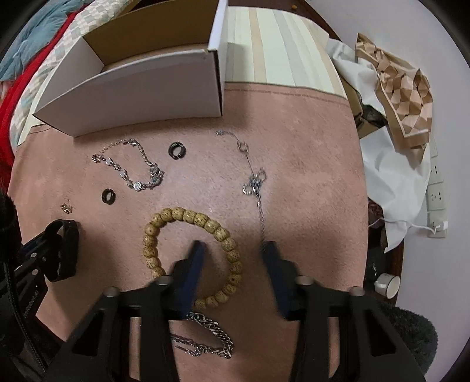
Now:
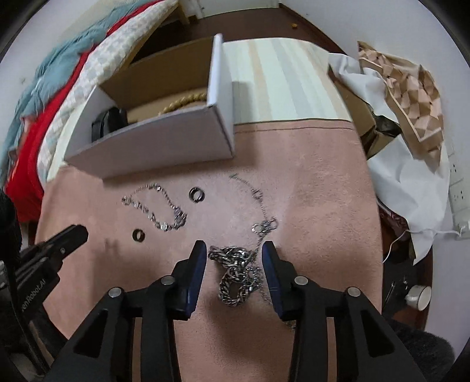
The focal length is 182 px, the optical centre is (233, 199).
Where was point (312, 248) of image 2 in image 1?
[301, 218]
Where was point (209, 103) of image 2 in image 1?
[209, 48]
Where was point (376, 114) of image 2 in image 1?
[364, 102]
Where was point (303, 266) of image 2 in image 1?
[291, 238]
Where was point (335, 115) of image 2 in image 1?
[331, 89]
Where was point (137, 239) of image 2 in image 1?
[107, 200]
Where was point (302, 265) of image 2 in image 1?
[290, 236]
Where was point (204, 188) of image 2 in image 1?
[186, 144]
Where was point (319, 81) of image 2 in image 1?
[318, 55]
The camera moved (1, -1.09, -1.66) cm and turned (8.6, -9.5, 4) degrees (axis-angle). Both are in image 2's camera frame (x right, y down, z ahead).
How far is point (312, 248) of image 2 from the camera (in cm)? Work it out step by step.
Same point in image 1: (301, 218)
Lens distortion: too large to triangulate
Estimated depth ≈ 13.3 cm
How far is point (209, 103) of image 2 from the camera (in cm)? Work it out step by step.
Same point in image 1: (209, 48)
Lens distortion: too large to triangulate
Estimated depth ≈ 9.9 cm
